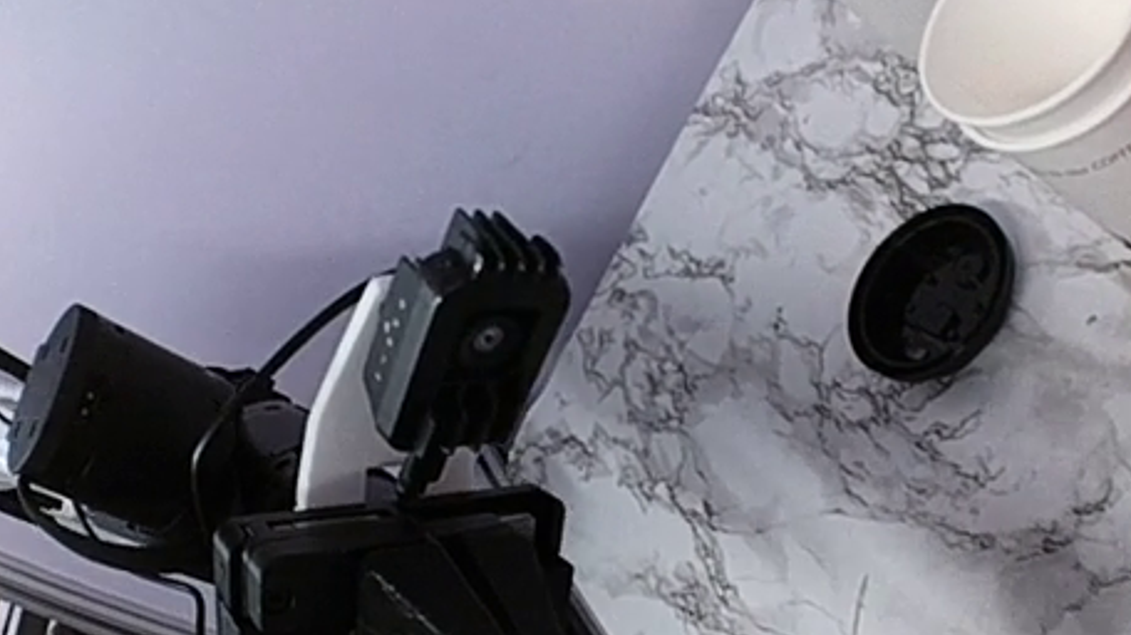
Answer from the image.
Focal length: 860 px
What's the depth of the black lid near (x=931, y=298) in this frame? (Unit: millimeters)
402 millimeters

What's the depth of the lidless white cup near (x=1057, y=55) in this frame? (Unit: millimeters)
260 millimeters

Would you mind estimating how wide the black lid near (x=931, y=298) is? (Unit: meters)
0.088 meters

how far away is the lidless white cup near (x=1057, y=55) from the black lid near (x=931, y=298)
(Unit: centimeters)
16.1 centimeters

